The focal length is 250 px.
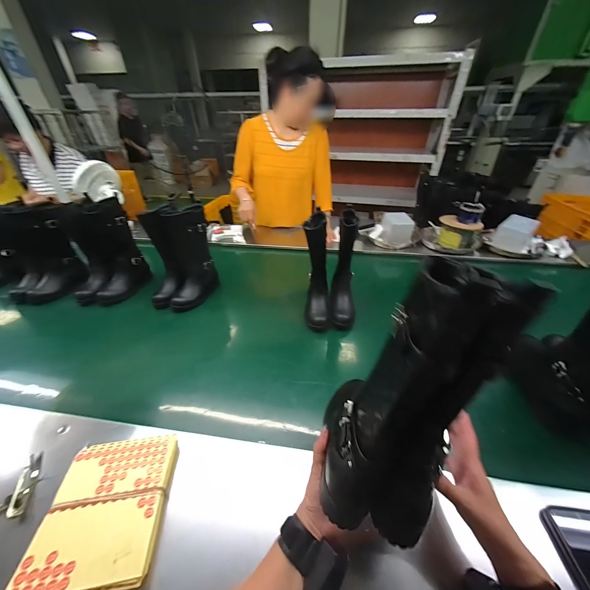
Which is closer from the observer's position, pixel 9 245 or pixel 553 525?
pixel 553 525

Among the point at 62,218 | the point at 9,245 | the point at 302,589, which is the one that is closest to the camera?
the point at 302,589

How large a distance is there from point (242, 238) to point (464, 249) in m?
0.988

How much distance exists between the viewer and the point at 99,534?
1.135 ft

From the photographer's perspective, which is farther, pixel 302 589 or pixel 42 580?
pixel 42 580

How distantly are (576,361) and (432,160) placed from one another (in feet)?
6.035

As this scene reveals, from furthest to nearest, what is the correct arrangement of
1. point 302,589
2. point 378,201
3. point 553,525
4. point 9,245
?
1. point 378,201
2. point 9,245
3. point 553,525
4. point 302,589

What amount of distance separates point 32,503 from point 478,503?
65.7 cm

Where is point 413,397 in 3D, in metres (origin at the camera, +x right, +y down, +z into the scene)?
(0.095, 0.081, 0.198)

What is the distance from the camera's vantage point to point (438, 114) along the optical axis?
1.816 meters

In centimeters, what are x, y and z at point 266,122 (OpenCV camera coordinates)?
(-12.4, -76.3, 109.7)

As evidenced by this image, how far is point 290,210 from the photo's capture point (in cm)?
129.5

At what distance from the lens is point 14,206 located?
2.713 ft

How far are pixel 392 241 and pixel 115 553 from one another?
1.171 metres

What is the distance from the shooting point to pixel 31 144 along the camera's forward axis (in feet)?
3.558

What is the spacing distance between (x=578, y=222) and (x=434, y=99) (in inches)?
56.08

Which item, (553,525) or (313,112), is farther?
(313,112)

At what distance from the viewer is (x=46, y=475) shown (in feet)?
1.405

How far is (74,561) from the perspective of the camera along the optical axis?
1.068ft

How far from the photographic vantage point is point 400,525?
262 millimetres

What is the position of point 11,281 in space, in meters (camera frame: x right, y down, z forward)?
(-1.169, -0.055, 1.025)

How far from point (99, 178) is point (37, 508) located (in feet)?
4.400

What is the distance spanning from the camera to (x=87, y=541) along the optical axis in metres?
0.341
